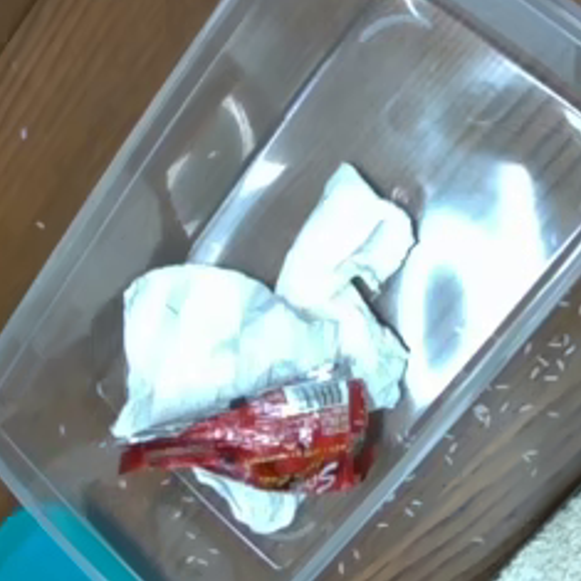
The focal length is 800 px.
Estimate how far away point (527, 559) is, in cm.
40.2
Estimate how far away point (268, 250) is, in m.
0.44
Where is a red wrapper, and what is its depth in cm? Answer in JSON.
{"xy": [283, 441], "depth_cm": 41.4}
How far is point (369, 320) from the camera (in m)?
0.41
